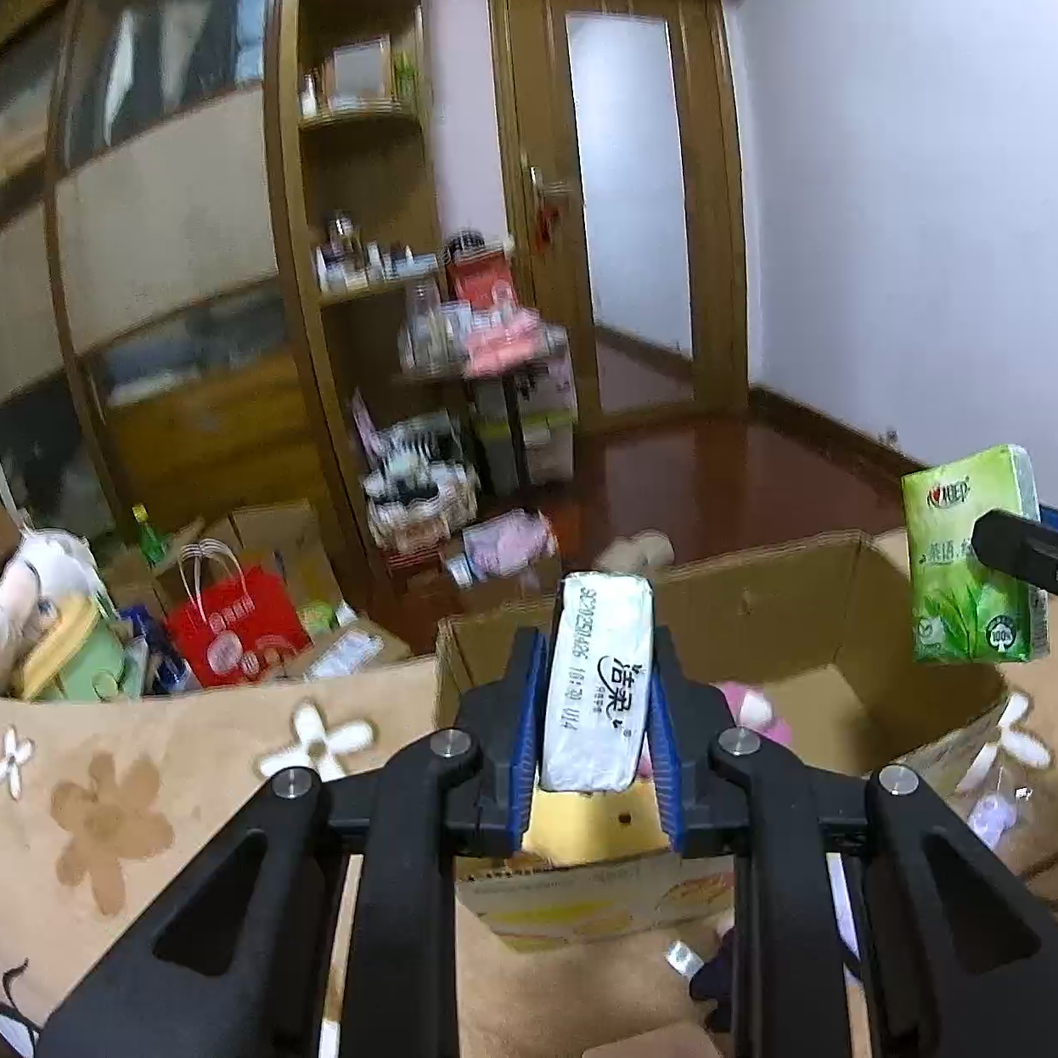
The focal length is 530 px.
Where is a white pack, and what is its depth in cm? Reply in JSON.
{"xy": [597, 677], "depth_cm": 9.3}
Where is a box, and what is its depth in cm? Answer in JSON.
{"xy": [788, 609], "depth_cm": 29.4}
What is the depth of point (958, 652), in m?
0.145
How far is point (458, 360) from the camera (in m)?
1.052
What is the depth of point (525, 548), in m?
1.119
